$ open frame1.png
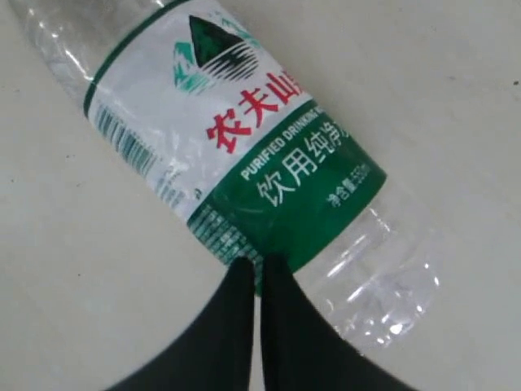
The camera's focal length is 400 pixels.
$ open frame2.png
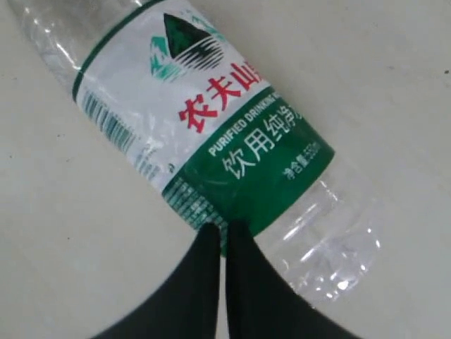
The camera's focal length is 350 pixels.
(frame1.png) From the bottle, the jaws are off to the left as seen in the photo.
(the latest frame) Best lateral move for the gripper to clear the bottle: left.
